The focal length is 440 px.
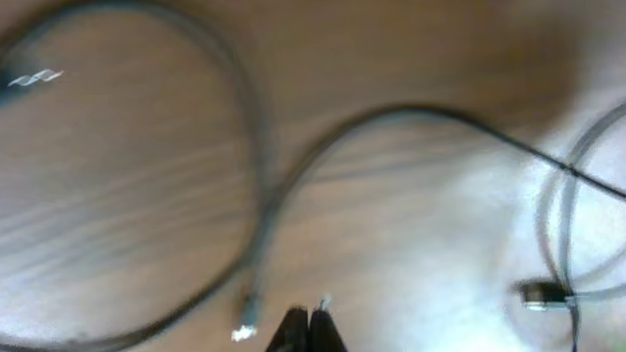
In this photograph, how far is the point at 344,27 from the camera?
17.9 cm

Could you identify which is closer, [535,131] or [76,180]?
[76,180]

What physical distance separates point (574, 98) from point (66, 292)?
10.56 inches

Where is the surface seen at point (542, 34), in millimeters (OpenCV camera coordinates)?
(108, -67, 202)

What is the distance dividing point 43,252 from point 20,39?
91mm

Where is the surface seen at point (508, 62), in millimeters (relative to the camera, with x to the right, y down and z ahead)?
(93, -54, 204)

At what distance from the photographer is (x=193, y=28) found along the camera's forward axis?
0.544 feet

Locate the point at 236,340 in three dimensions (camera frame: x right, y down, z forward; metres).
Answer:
(-0.042, 0.091, 0.239)

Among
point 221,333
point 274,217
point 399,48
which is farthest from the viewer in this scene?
point 221,333

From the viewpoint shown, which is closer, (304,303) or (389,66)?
(389,66)

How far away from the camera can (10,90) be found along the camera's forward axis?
0.526ft

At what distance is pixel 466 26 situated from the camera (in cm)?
19.1

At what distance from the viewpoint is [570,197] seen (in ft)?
0.828

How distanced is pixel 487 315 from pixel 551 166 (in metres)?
0.107

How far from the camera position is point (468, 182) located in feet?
0.754

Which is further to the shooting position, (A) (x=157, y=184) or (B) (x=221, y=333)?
(B) (x=221, y=333)

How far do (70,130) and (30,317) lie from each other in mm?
97

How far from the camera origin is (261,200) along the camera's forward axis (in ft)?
0.671

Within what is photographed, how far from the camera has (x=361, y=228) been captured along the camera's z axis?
0.226m

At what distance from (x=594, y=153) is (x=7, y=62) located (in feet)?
0.932

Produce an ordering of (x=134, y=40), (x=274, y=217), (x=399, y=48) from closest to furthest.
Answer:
1. (x=134, y=40)
2. (x=399, y=48)
3. (x=274, y=217)

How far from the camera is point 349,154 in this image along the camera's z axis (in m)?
0.205

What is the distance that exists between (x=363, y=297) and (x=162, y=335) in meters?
0.110
